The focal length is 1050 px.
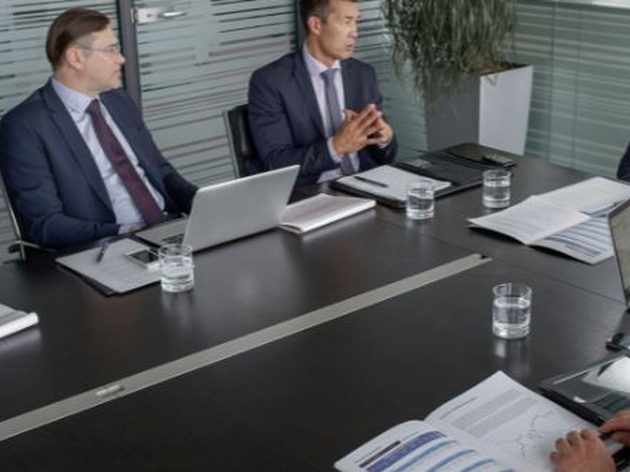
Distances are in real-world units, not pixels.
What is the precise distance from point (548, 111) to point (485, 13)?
0.82 metres

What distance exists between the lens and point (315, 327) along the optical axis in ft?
8.22

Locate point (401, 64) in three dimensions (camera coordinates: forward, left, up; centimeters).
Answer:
(596, -50, 98)

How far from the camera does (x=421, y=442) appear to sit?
77.4 inches

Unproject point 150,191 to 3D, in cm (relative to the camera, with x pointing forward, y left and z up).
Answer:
(381, 59, 16)

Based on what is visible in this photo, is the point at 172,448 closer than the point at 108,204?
Yes

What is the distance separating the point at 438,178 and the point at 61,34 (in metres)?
1.38

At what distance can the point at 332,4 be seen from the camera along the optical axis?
4162mm

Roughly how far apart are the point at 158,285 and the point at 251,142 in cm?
136

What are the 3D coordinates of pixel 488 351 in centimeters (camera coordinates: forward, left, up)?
(235, -39, -26)

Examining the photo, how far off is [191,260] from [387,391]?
2.62 feet

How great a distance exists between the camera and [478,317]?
2.53m

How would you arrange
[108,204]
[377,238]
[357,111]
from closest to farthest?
1. [377,238]
2. [108,204]
3. [357,111]

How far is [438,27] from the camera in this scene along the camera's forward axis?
5.62 meters

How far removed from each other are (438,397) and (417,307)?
0.46 m

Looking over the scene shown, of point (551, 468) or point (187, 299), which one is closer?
point (551, 468)

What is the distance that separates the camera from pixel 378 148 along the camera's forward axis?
13.7 ft

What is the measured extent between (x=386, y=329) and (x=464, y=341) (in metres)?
0.19

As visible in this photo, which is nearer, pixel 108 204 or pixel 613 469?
pixel 613 469

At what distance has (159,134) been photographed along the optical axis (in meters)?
5.39

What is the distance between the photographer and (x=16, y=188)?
352cm

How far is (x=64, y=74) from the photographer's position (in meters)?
3.64

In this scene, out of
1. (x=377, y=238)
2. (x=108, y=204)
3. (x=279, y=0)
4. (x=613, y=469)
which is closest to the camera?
(x=613, y=469)
